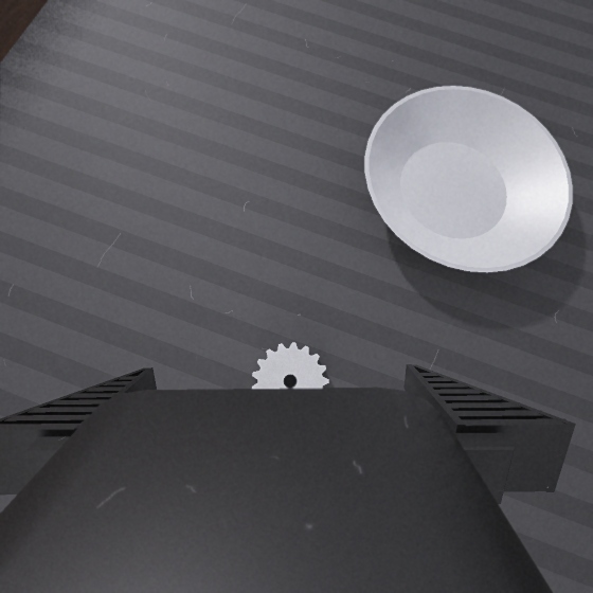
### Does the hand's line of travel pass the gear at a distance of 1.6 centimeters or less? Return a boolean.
false

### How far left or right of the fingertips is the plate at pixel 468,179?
13.6 centimeters to the right

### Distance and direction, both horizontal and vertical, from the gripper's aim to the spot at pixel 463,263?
11.4 centimeters to the right / 2.7 centimeters up

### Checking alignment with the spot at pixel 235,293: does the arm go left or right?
left

